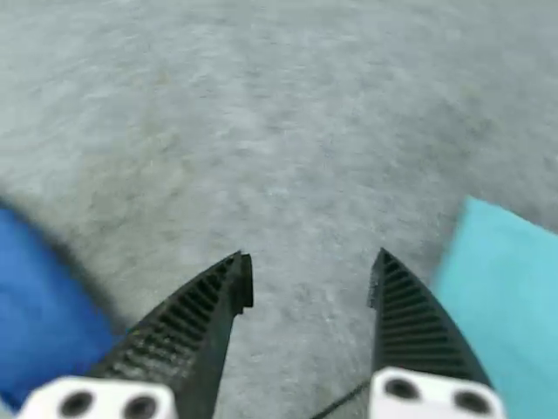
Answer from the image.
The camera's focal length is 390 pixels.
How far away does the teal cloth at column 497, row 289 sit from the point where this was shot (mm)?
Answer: The depth of the teal cloth at column 497, row 289 is 256 mm.
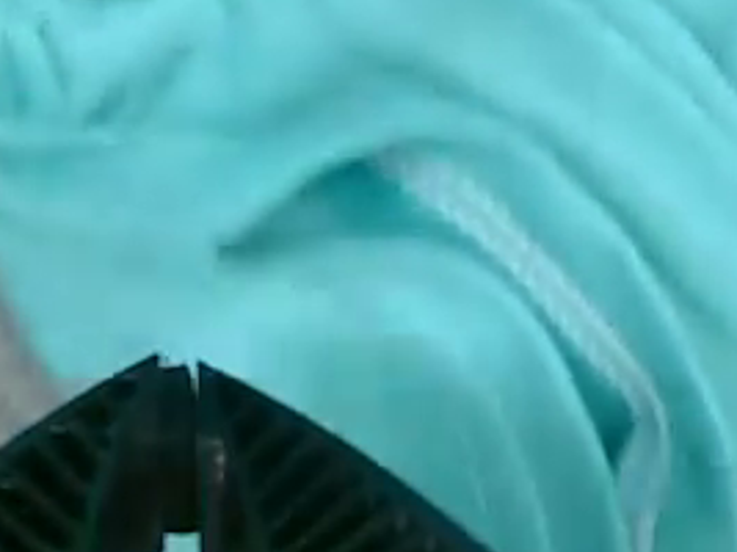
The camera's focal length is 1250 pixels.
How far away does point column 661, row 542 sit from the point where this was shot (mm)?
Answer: The depth of point column 661, row 542 is 163 mm.
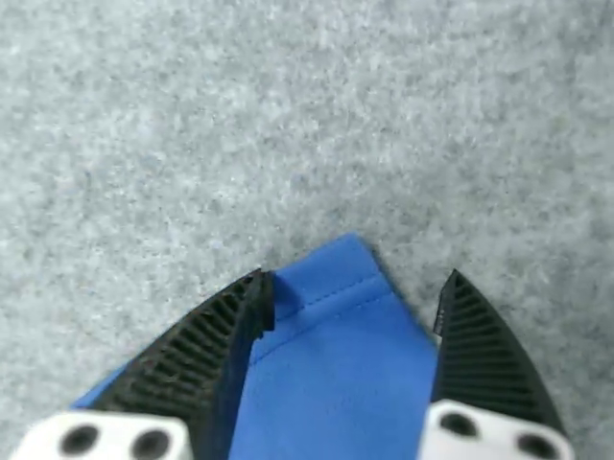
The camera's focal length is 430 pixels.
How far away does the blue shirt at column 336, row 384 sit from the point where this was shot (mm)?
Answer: The depth of the blue shirt at column 336, row 384 is 121 mm.
